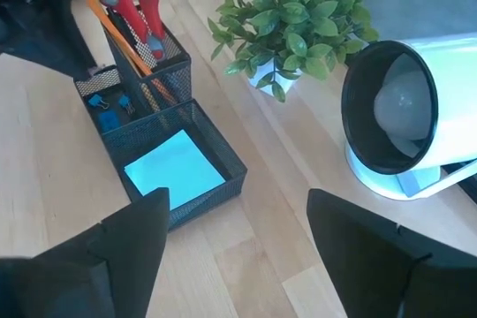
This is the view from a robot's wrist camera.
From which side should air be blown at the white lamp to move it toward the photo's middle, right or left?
right
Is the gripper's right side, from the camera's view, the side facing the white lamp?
yes
